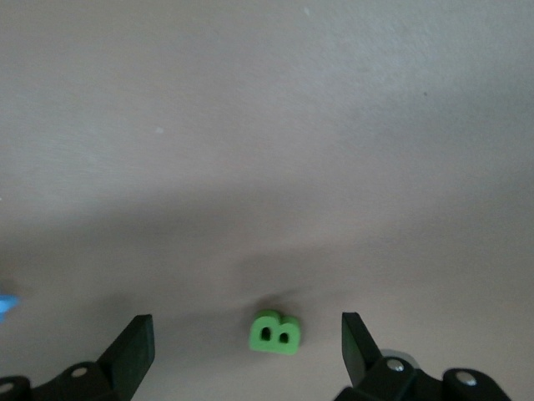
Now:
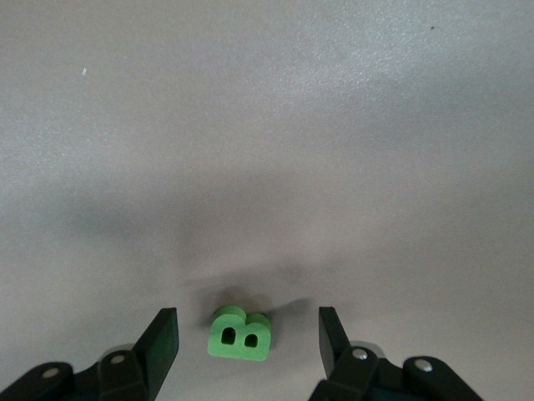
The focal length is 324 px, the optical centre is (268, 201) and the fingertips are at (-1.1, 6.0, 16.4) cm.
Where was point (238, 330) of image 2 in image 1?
[274, 329]
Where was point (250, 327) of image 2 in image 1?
[283, 326]
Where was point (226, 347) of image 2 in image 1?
[264, 343]
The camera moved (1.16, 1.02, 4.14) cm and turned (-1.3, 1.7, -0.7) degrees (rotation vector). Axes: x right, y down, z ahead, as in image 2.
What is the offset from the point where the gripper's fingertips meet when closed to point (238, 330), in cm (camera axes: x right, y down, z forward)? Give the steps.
In image 1: (274, 329)
Lens distortion: small
With the camera's turn undone = (274, 329) rotated by (1.3, -1.7, 0.7) degrees = (263, 321)
Parallax in x = 263 - 238 = 25 px
Pixels from centre = 263 - 268 = -5 px
Depth = (focal length * move right - pixels from centre * move ahead) / parallax = (324 * 1.16 - (-5) * 4.14) / 25 = (375.84 - (-20.7)) / 25 = 396.54 / 25 = 15.9 cm
Right of the camera = (x - centre x) * depth / focal length = (238 - 268) * 15.9 / 324 = -1.5 cm
Down from the camera = (y - centre y) * depth / focal length = (330 - 201) * 15.9 / 324 = 6.3 cm
From the fingertips = (right, down, depth) - fingertips = (-1.5, 6.3, 15.9) - (-1.1, 6.0, 16.4) = (-0.4, 0.3, -0.5) cm
Between the fingers? yes
